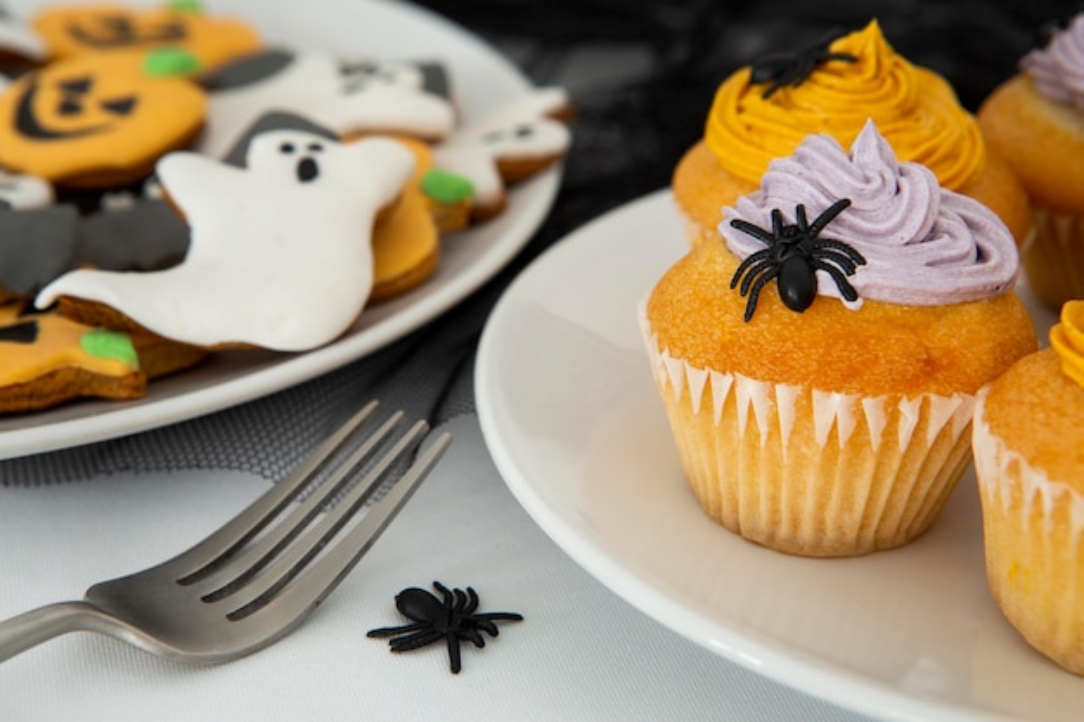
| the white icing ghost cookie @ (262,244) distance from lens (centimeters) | 40.5 |
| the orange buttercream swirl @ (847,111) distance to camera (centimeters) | 39.3 |
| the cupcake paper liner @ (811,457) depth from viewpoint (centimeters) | 34.9 |
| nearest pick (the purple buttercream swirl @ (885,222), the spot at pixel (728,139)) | purple buttercream swirl @ (885,222) |
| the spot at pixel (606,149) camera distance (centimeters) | 53.8 |
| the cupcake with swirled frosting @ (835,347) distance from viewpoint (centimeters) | 33.7 |
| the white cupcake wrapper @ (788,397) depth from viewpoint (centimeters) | 34.0 |
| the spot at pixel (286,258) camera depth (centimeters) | 40.3 |
